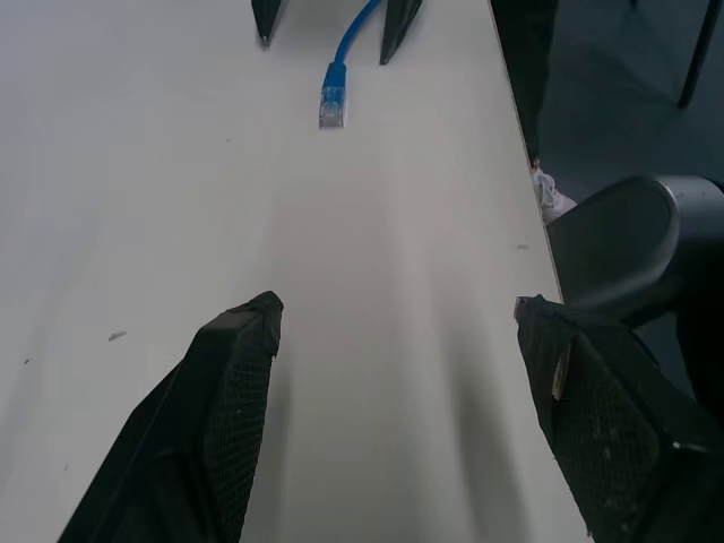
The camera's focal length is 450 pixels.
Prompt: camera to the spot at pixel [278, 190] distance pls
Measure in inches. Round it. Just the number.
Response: 8

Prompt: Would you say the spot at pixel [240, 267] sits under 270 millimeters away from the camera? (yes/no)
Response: Yes

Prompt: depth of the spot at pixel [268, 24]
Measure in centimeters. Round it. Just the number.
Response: 24

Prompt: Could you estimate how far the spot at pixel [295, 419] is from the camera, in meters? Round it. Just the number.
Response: 0.14

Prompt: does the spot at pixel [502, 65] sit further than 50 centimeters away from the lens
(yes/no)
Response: No

